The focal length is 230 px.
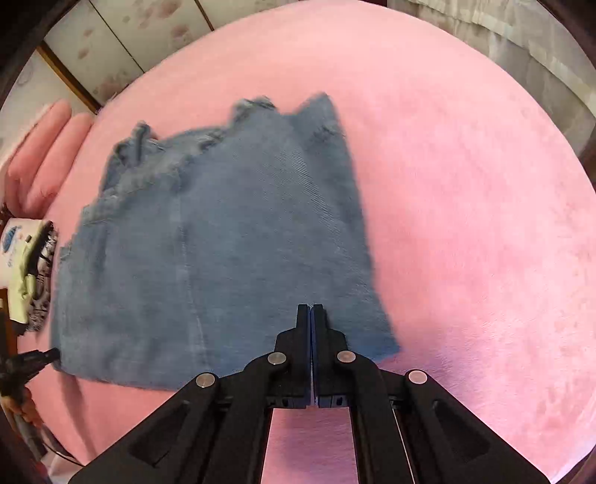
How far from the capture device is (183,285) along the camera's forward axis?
0.147 m

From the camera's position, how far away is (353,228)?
13.7cm

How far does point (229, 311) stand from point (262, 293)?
0.083ft

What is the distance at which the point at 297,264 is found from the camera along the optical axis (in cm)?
13.3

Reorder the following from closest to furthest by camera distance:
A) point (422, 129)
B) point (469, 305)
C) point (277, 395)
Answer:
1. point (277, 395)
2. point (469, 305)
3. point (422, 129)

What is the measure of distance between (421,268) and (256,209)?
0.383 feet

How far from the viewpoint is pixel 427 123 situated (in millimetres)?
170

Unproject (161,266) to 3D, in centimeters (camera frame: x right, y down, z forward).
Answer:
(-11.1, 1.1, 15.7)

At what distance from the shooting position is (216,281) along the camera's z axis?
0.466 ft

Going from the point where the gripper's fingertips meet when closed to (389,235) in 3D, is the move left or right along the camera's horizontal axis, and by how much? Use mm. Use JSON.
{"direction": "right", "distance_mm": 59}

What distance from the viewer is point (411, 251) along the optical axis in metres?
0.142

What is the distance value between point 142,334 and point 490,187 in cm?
31.9

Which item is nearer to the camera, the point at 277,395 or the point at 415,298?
the point at 277,395

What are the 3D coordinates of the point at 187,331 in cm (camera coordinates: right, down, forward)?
(-8.1, 5.5, 13.9)

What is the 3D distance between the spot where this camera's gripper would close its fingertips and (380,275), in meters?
0.055

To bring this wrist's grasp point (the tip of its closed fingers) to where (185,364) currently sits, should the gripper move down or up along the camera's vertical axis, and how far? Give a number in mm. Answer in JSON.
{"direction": "down", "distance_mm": 43}

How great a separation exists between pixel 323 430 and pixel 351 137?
229 mm

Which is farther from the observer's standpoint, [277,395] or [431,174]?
[431,174]

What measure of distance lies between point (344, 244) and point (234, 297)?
0.075 m

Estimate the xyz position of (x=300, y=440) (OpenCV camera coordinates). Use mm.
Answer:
(-1, 127, 117)

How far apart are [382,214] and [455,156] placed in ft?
0.313

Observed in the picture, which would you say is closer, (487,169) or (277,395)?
(277,395)

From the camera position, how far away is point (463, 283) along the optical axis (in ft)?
0.415

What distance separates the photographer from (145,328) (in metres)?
0.149

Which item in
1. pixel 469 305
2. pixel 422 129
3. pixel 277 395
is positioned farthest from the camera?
pixel 422 129

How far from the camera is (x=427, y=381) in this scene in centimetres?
5.5

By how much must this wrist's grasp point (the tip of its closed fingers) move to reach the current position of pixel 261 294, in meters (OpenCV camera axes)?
(-0.025, -0.011, 0.005)
